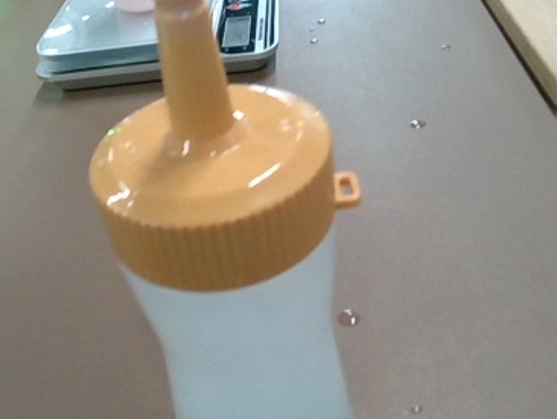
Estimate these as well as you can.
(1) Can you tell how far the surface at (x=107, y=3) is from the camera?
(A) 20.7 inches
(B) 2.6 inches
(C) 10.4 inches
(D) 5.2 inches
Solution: A
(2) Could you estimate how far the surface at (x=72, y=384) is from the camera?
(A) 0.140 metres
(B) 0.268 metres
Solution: B
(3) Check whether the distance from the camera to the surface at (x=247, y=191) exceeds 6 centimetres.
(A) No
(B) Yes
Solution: B
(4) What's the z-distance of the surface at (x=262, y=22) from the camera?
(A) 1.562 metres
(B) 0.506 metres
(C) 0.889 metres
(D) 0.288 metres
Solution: B
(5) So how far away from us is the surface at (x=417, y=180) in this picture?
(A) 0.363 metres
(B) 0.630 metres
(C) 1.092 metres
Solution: A
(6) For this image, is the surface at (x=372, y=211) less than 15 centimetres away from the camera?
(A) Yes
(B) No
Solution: B
